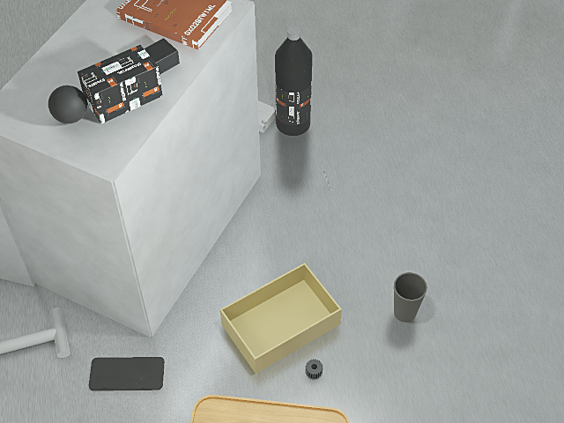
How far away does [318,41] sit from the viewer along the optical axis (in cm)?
249.3

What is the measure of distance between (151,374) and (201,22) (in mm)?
726

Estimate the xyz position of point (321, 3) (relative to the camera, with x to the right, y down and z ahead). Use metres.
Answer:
(0.111, -0.592, 2.588)

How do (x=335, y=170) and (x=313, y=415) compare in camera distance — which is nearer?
(x=313, y=415)

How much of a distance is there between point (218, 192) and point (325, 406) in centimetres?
51.5

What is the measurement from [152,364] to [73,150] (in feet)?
1.805

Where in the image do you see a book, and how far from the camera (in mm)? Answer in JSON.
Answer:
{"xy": [177, 18], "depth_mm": 1735}

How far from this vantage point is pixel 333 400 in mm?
1862

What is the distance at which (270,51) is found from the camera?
247.2cm

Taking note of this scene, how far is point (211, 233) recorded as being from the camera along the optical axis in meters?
2.052

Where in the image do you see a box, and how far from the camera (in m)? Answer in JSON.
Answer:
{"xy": [121, 84], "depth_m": 1.559}

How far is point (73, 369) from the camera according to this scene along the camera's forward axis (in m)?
1.906

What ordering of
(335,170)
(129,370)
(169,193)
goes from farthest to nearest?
(335,170), (129,370), (169,193)

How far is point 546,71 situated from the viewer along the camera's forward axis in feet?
7.942

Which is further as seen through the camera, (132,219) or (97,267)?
(97,267)

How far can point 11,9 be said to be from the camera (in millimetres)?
2579

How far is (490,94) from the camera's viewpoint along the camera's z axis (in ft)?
7.781

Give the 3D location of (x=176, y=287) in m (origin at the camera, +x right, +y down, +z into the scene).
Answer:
(-0.229, 0.165, 1.977)

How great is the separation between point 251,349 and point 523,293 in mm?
612
